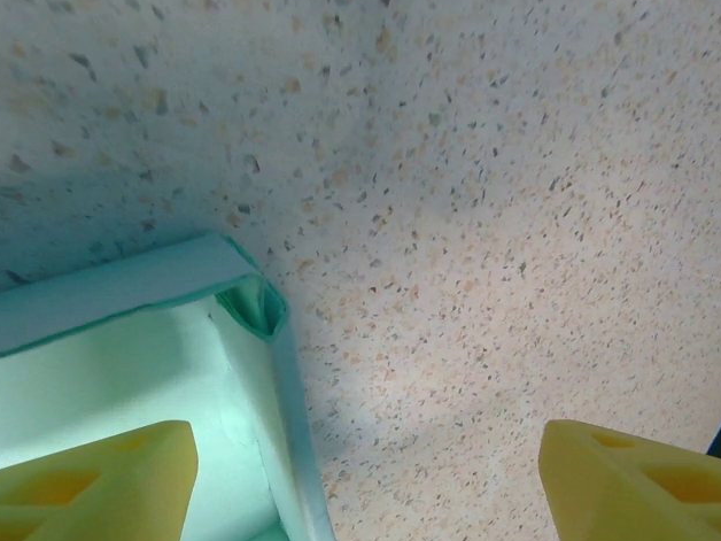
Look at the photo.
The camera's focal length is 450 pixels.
Give me the range from the camera to the spot at pixel (208, 67). (in meters) Digits only.

0.091

I need the actual distance from the spot at pixel (208, 67) to the spot at pixel (636, 393), not the on-screen one. (in meters) Digits only.

0.296

Let me know the depth of the spot at pixel (448, 448). (in meters) Digits only.

0.184

depth of the spot at pixel (319, 98)
(in meters) Digits only.

0.105

Estimate how far from the lens the spot at pixel (299, 121) is. (in meters) Digits only.

0.104

What's the distance from my viewpoint to the spot at pixel (46, 334)? (in meters) Digits only.

0.062

How far does the camera sit from the spot at pixel (636, 393)? (in meters) Digits only.

0.274

